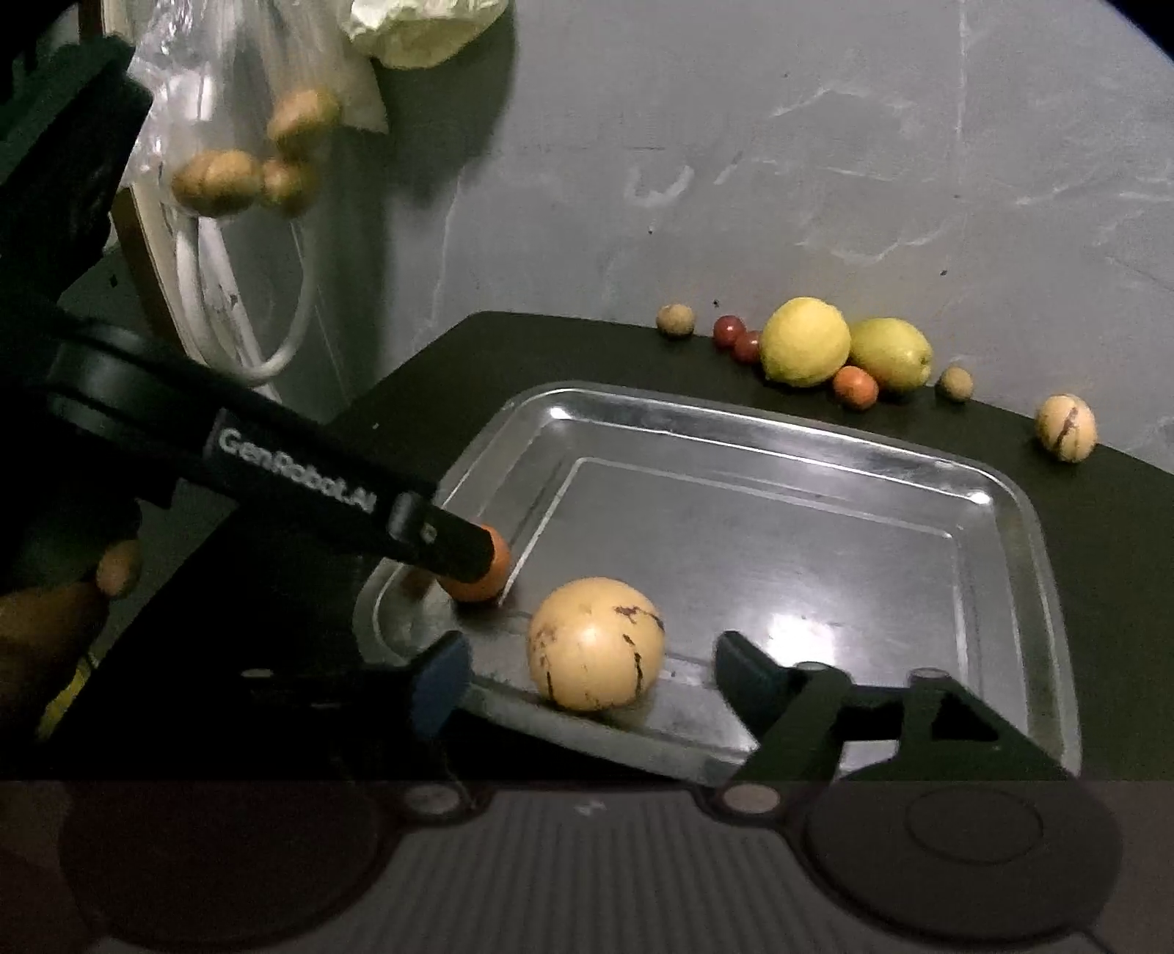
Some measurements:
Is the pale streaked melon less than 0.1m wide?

Yep

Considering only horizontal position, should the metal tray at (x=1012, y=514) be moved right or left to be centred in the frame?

left

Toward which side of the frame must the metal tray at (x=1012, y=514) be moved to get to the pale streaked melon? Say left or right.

left

